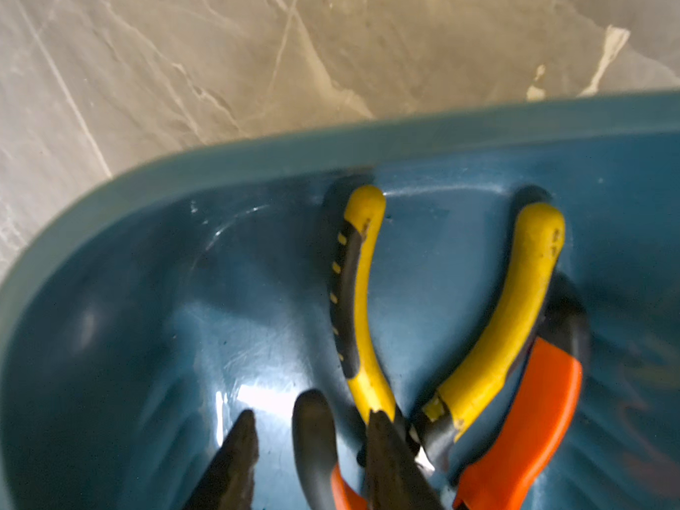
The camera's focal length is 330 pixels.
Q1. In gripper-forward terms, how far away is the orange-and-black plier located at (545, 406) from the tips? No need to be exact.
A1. 2 centimeters from the fingertips.

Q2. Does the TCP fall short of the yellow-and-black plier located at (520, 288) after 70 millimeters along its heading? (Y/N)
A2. N

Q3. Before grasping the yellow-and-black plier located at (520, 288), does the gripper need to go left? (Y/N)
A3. N

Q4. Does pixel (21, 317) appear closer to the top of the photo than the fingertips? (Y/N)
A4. Y.

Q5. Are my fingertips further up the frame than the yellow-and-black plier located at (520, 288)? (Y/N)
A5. N.

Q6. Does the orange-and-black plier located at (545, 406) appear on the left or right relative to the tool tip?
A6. Right for the orange-and-black plier located at (545, 406).

